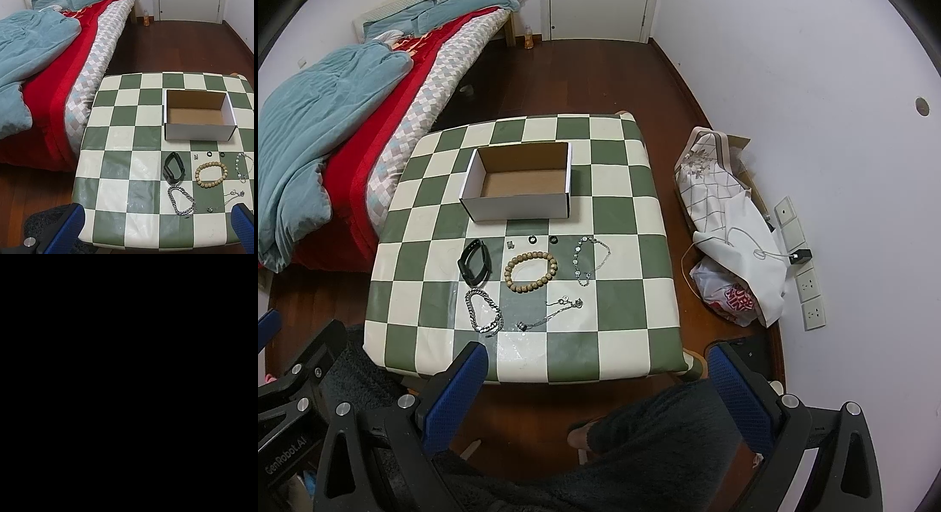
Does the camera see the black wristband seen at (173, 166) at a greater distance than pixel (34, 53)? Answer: no
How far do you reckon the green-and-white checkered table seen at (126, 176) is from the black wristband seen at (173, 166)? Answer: 11.8 cm
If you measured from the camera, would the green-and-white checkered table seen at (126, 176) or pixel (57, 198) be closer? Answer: the green-and-white checkered table seen at (126, 176)
